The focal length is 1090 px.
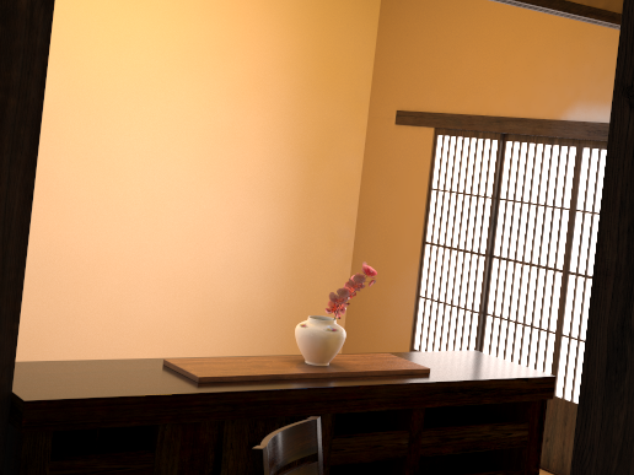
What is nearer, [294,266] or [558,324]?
[558,324]

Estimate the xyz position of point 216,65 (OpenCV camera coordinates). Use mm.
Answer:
(-691, -1187, 7469)

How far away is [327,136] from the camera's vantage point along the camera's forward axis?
8.06m

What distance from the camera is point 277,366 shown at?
3948 mm

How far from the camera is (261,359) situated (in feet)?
13.3

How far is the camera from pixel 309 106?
793 cm

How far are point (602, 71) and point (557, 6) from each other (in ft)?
7.01

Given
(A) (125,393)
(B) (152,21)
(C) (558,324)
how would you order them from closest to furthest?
(A) (125,393), (C) (558,324), (B) (152,21)

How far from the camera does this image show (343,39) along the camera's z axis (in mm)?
8020

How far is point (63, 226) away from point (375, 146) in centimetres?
242

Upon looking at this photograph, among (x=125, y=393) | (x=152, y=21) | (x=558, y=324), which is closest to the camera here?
(x=125, y=393)

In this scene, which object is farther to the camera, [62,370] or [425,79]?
[425,79]

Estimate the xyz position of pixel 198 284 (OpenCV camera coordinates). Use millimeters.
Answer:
(-820, 319, 7625)

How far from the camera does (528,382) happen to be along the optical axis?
4344 mm

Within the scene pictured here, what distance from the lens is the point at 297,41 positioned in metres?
7.80

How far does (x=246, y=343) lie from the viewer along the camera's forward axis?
7905 mm

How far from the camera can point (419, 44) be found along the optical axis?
775 cm

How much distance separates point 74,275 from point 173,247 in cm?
72

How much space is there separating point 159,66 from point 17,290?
4193 mm

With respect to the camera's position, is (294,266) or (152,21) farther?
(294,266)

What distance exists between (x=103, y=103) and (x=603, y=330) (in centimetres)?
609

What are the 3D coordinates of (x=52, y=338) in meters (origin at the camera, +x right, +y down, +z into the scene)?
(-1.69, 0.64, 7.09)

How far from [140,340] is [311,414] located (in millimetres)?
3850
